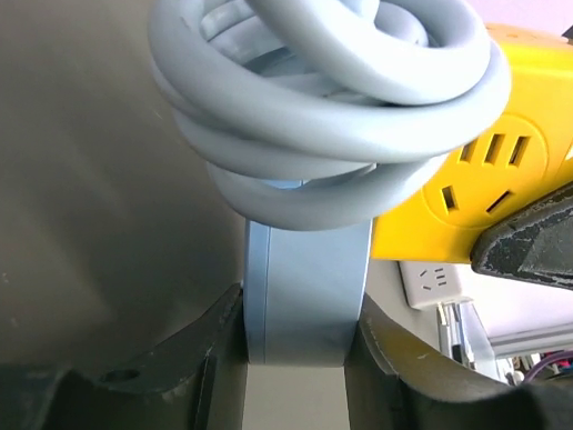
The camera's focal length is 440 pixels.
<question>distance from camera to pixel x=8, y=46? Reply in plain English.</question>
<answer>The distance between the lens and pixel x=8, y=46 is 4.9 inches.</answer>
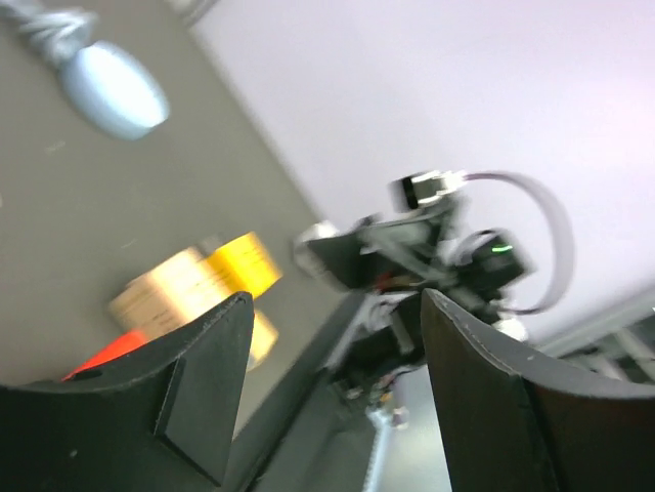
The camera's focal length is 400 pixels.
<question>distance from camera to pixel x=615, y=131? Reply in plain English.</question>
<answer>The distance between the lens and pixel x=615, y=131 is 26.4 inches.</answer>
